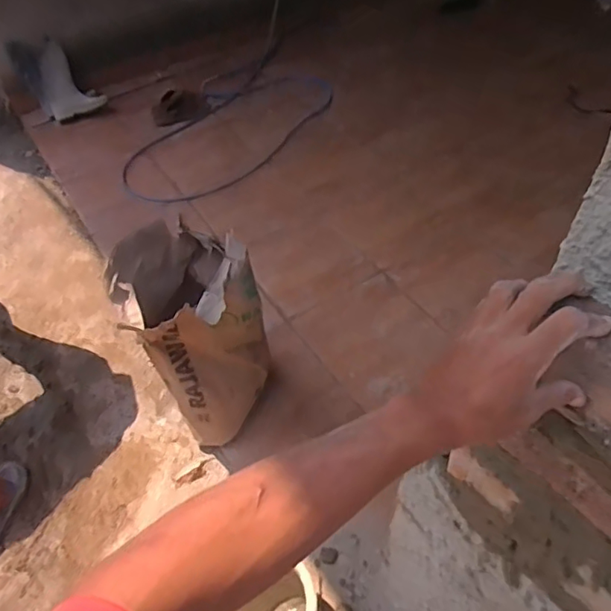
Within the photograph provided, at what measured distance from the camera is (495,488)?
0.57m

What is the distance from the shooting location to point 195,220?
1932mm

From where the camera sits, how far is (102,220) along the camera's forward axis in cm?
206.0

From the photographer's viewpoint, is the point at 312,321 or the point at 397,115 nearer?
the point at 312,321

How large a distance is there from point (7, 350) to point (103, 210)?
2.051 ft

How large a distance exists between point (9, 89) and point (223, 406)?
1.82 meters

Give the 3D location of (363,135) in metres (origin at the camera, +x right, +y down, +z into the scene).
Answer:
(0.241, -0.710, 2.265)

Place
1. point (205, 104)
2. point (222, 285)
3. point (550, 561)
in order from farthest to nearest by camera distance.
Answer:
point (205, 104), point (222, 285), point (550, 561)

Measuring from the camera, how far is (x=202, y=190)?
2118 millimetres

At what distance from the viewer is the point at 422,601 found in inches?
38.38

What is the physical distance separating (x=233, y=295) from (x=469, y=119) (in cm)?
159.9

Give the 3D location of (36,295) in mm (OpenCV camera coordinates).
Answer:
(-938, -35, 1897)

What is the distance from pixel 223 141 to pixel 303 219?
0.57 metres

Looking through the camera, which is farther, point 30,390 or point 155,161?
point 155,161

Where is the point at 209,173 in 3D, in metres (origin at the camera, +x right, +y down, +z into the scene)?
(-0.387, -0.527, 2.177)

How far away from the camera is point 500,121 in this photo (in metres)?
2.27

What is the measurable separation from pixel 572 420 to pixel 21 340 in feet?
6.03

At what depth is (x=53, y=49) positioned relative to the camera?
2282 millimetres

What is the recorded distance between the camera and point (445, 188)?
2045 mm

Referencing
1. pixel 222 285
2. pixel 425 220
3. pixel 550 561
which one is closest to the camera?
pixel 550 561

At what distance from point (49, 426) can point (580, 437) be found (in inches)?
62.23

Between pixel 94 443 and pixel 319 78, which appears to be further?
pixel 319 78

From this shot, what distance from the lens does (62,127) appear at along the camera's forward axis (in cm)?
232.2
